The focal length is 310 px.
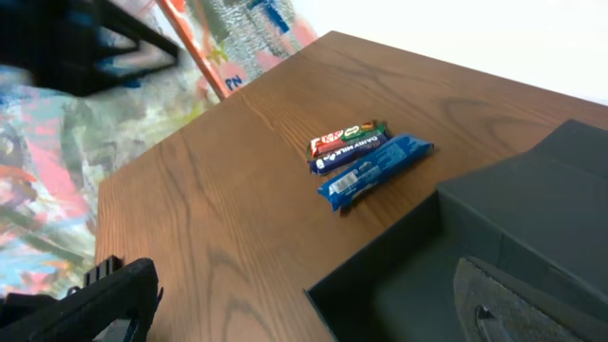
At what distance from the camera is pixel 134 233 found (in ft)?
2.034

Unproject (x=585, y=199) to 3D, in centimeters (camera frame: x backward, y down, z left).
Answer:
(-31.8, 3.2, -29.6)

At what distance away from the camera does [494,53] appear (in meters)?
0.540

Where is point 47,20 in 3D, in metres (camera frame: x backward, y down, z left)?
(-0.186, -0.091, 0.154)

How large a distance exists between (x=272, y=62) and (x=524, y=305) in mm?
1174

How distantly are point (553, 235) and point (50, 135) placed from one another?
4.102 ft

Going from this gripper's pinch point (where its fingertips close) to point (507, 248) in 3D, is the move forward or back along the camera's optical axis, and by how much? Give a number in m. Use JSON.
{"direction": "forward", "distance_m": 0.186}

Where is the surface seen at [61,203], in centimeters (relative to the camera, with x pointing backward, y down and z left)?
(-109.1, 12.3, 85.8)

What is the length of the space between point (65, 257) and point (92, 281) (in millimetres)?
870

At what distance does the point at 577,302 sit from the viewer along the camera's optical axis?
241 mm

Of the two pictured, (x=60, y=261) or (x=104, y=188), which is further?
(x=60, y=261)

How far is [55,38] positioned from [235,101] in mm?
669

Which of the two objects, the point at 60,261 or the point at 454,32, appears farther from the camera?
the point at 60,261

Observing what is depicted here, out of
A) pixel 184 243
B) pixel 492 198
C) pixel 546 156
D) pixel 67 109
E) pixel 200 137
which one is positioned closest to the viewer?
pixel 492 198

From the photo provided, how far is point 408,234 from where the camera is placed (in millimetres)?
340

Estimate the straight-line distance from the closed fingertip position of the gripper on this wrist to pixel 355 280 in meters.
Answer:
0.264

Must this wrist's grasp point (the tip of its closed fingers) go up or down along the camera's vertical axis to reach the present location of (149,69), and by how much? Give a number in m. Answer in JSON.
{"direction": "up", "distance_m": 0.108}

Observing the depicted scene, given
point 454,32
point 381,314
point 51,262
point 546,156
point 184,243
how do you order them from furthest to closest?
point 51,262 > point 454,32 > point 184,243 > point 546,156 > point 381,314

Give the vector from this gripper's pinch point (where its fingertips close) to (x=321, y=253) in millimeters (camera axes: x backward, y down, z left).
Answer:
(-331, 81, -28)

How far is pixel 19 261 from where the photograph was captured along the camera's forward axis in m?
1.137

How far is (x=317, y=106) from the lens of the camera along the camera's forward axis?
2.212ft

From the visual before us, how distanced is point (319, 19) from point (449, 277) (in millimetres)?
907

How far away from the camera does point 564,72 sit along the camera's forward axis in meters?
0.459

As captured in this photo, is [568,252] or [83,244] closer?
[568,252]

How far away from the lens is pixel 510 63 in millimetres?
523

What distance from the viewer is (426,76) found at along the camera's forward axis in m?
0.604

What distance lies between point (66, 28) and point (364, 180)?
0.360m
